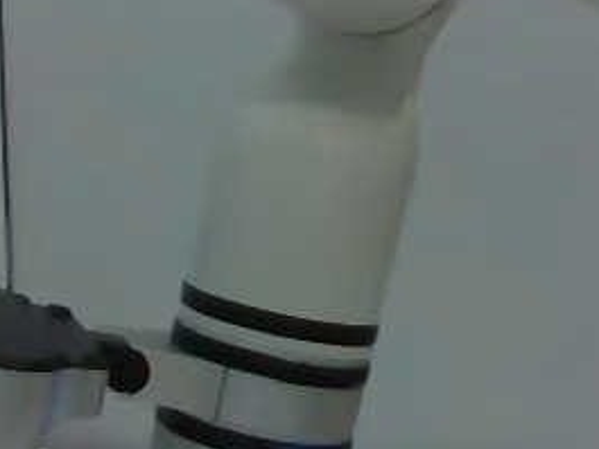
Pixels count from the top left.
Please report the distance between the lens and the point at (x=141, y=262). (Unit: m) 0.839 metres.
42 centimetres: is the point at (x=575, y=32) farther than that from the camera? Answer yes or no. Yes.
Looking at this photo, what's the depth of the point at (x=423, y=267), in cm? 80.8 centimetres.
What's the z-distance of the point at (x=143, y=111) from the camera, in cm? 81.6 centimetres.
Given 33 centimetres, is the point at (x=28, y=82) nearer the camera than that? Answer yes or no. No.
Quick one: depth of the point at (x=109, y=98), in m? 0.818 metres.
